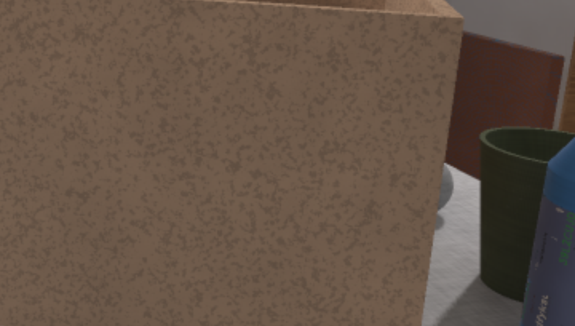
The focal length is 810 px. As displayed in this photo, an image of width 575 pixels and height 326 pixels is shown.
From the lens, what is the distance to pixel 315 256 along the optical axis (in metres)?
0.37

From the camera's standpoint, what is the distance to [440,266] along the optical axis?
526 millimetres

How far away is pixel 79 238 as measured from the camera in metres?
0.38

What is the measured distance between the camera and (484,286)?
504mm

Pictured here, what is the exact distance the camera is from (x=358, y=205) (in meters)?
0.36

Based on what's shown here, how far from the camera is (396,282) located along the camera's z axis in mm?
372

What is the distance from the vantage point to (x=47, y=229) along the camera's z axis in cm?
37.6

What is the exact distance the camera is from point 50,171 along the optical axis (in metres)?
0.37

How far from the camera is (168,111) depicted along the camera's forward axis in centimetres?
35.5

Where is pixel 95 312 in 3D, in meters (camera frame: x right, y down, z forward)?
(-0.094, 0.073, 0.388)
